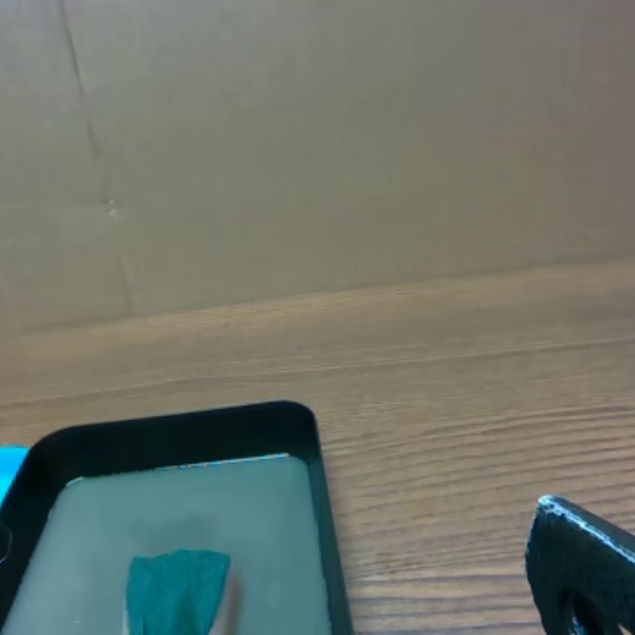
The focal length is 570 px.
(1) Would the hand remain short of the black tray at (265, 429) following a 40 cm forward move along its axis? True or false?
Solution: false
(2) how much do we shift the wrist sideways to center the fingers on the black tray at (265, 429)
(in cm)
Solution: 0.8 cm right
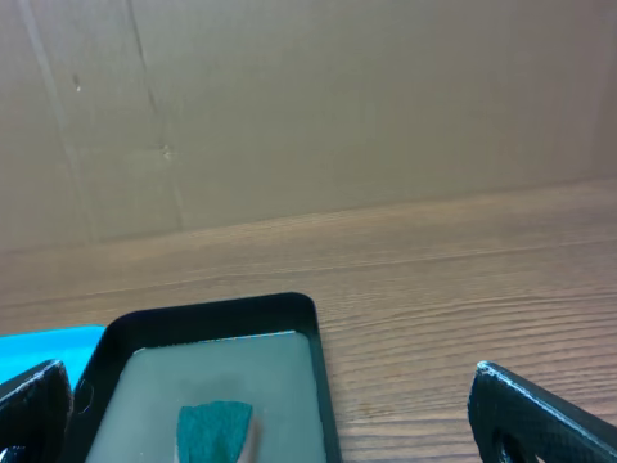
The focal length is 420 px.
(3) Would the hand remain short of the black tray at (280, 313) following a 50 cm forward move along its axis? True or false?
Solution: false
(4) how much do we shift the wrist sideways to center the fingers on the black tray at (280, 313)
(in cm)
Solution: 1.0 cm right
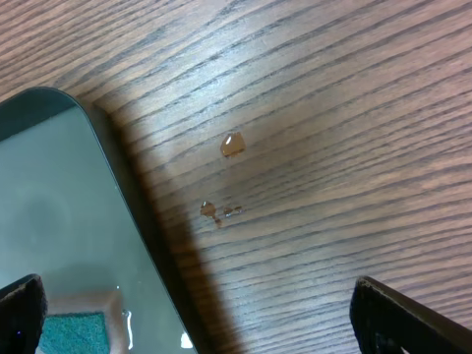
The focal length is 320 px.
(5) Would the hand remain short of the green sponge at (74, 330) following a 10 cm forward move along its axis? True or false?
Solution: false
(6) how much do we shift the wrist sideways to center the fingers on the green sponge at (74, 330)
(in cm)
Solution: 7.5 cm left
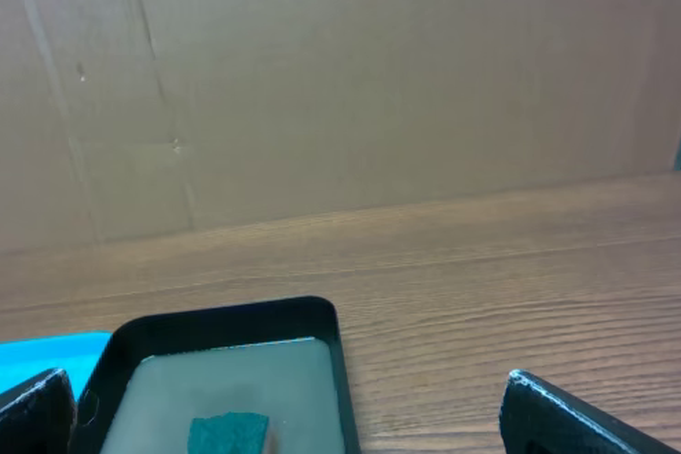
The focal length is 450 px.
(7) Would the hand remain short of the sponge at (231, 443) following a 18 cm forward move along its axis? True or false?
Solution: false
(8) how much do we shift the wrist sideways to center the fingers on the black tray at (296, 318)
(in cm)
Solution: 0.8 cm right
